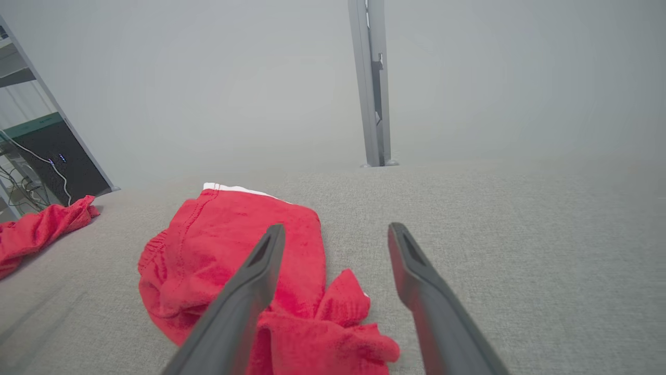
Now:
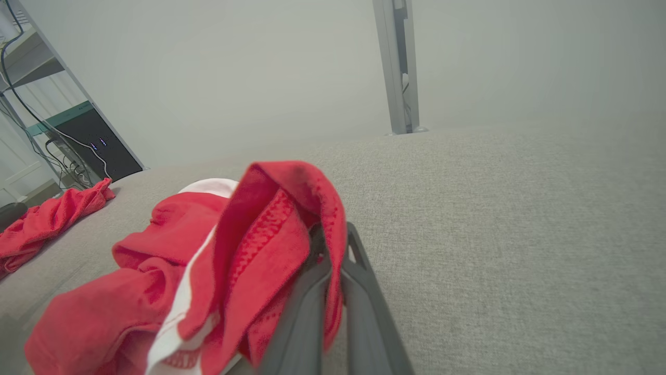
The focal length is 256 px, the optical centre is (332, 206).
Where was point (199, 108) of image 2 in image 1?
[181, 130]
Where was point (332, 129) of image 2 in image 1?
[312, 157]
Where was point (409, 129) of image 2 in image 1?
[382, 160]
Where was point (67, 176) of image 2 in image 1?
[16, 192]
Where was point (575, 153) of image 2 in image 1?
[515, 186]
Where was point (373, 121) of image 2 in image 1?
[351, 152]
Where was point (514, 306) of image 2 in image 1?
[478, 295]
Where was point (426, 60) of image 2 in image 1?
[397, 104]
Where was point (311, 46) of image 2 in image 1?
[298, 84]
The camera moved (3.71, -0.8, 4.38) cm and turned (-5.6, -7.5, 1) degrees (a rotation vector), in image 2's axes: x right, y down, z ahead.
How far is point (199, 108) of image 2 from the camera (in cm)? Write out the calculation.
In image 1: (181, 130)
Lens distortion: small
Without the rotation = (181, 130) rotated by (5.6, 7.5, -1) degrees = (218, 110)
Parallax in x = 218 - 199 = 19 px
Pixels from centre = 218 - 332 = -114 px
Depth = (focal length * move right - pixels from centre * move ahead) / parallax = (256 * 3.71 - (-114) * 4.38) / 19 = (949.76 - (-499.32)) / 19 = 1449.08 / 19 = 76.3 cm
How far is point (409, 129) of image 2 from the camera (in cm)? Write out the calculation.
In image 1: (382, 160)
Lens distortion: small
Without the rotation = (382, 160) rotated by (5.6, 7.5, -1) degrees = (418, 130)
Parallax in x = 418 - 409 = 9 px, too small to triangulate
Depth by eye ≈ 64.2 cm
